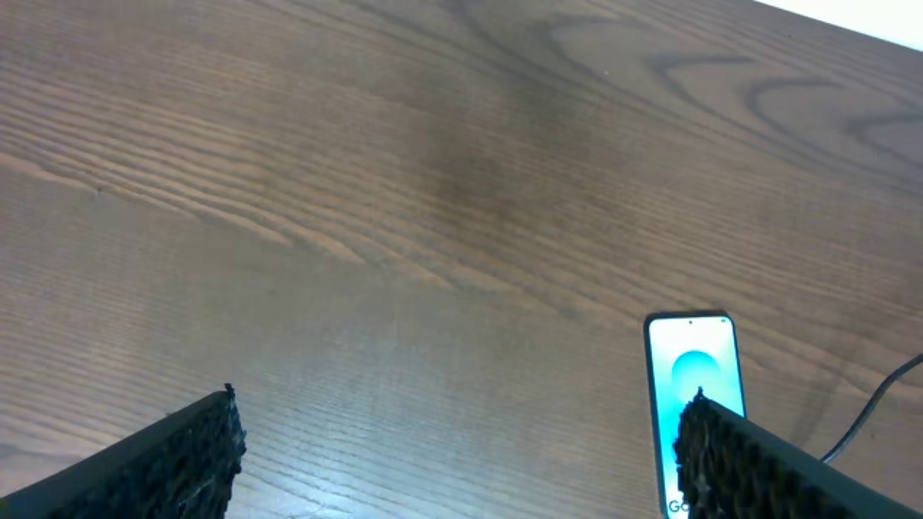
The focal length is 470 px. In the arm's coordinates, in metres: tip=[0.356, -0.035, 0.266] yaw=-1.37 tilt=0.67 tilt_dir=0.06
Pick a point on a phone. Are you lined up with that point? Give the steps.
Phone: at (690, 338)
Going straight down, the gripper lands at: (422, 375)
Offset right in the picture ≈ 0.216 m
Offset up in the picture ≈ 0.030 m
Picture right, in the arm's axes = (cos(yaw), sin(yaw)) = (cos(-1.37), sin(-1.37)) = (0.199, -0.980)
Picture up, in the arm's axes = (-sin(yaw), cos(yaw)) = (0.980, 0.199)
Move = offset right · picture right + offset up · picture up = 0.216 · (0.199, -0.980) + 0.030 · (0.980, 0.199) = (0.072, -0.206) m
Target = tip + move = (0.356, -0.035) + (0.072, -0.206) = (0.428, -0.241) m
Length of the move = √(0.072² + (-0.206)²) = 0.218 m
Lined up (within 0.02 m)? 0.218 ≥ 0.02, so no
